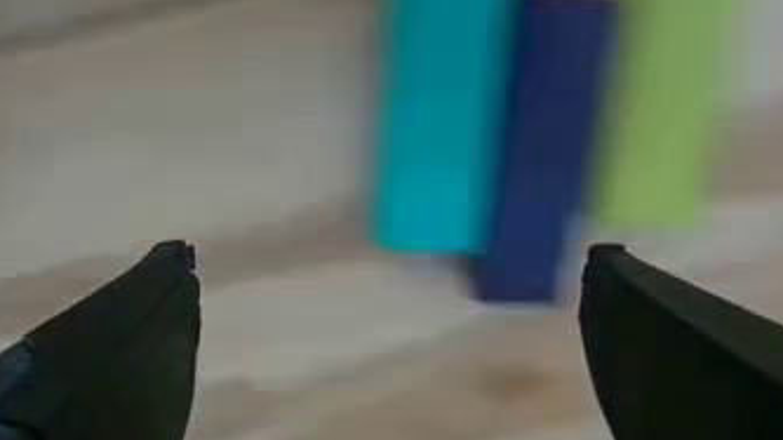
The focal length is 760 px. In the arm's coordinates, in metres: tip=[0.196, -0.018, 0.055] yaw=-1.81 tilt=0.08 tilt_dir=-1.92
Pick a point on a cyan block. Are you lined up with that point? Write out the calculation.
Cyan block: pixel (440, 81)
Spot straight below the gripper: (343, 114)
Error right in the image ~ 0.020 m
Error up in the image ~ 0.011 m
Image right, in the arm's axes = (cos(yaw), sin(yaw)) = (cos(-1.81), sin(-1.81)) = (-0.237, -0.972)
Image up, in the arm's axes = (-sin(yaw), cos(yaw)) = (0.972, -0.237)
Move = error right * image right + error up * image up = 0.020 * (-0.237, -0.972) + 0.011 * (0.972, -0.237) = (0.006, -0.022) m
New position = tip + move = (0.196, -0.018) + (0.006, -0.022) = (0.202, -0.040) m
Length of the move = sqrt(0.006**2 + (-0.022)**2) = 0.023 m
Lined up (within 0.02 m)? 0.023 >= 0.02, so no
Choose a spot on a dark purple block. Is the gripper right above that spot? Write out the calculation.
Dark purple block: pixel (534, 142)
Spot straight below the gripper: (343, 114)
Error right in the image ~ 0.042 m
Error up in the image ~ -0.003 m
Image right, in the arm's axes = (cos(yaw), sin(yaw)) = (cos(-1.81), sin(-1.81)) = (-0.237, -0.972)
Image up, in the arm's axes = (-sin(yaw), cos(yaw)) = (0.972, -0.237)
Move = error right * image right + error up * image up = 0.042 * (-0.237, -0.972) + (-0.003) * (0.972, -0.237) = (-0.013, -0.040) m
New position = tip + move = (0.196, -0.018) + (-0.013, -0.040) = (0.183, -0.058) m
Length of the move = sqrt((-0.013)**2 + (-0.040)**2) = 0.042 m
Lined up (within 0.02 m)? 0.042 >= 0.02, so no
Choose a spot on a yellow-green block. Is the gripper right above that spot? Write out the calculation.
Yellow-green block: pixel (671, 50)
Spot straight below the gripper: (343, 114)
Error right in the image ~ 0.070 m
Error up in the image ~ 0.017 m
Image right, in the arm's axes = (cos(yaw), sin(yaw)) = (cos(-1.81), sin(-1.81)) = (-0.237, -0.972)
Image up, in the arm's axes = (-sin(yaw), cos(yaw)) = (0.972, -0.237)
Move = error right * image right + error up * image up = 0.070 * (-0.237, -0.972) + 0.017 * (0.972, -0.237) = (0.000, -0.072) m
New position = tip + move = (0.196, -0.018) + (0.000, -0.072) = (0.196, -0.090) m
Length of the move = sqrt(0.000**2 + (-0.072)**2) = 0.072 m
Lined up (within 0.02 m)? 0.072 >= 0.02, so no
